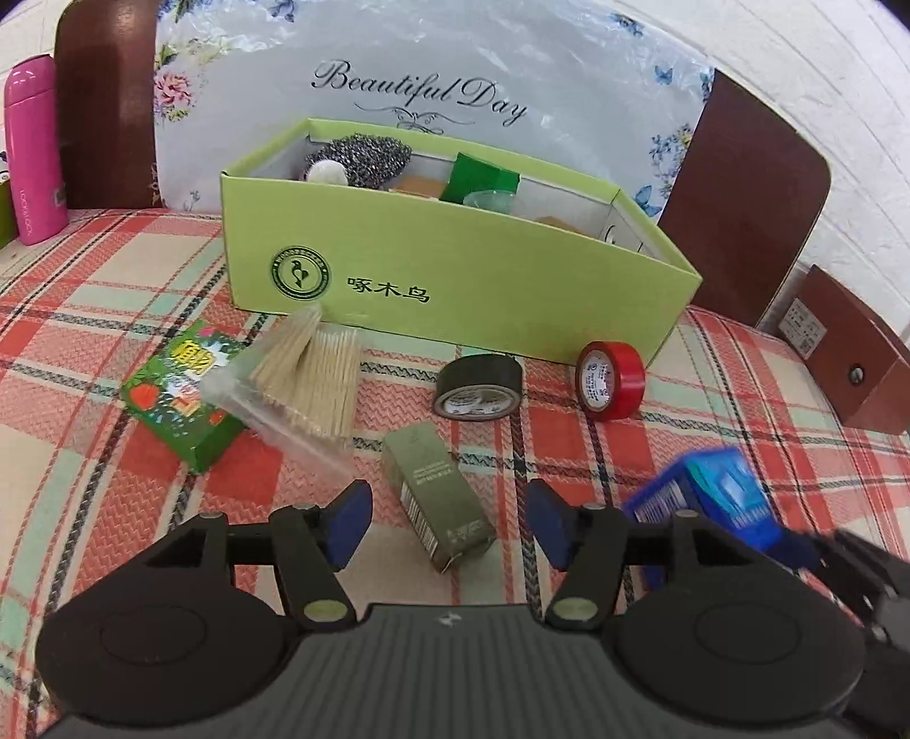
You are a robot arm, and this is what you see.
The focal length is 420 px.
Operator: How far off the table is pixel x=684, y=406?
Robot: Approximately 0.000 metres.
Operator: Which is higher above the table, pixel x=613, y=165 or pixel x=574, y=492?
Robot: Pixel x=613, y=165.
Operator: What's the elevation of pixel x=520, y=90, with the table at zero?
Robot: Approximately 0.139 metres.
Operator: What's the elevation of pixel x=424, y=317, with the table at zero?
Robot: Approximately 0.017 metres.
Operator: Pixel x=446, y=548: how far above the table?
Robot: Approximately 0.023 metres.
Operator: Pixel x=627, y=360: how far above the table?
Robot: Approximately 0.042 metres.
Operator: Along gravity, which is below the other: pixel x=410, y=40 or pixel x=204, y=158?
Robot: Pixel x=204, y=158.
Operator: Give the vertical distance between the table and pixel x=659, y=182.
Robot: Approximately 0.103 metres.
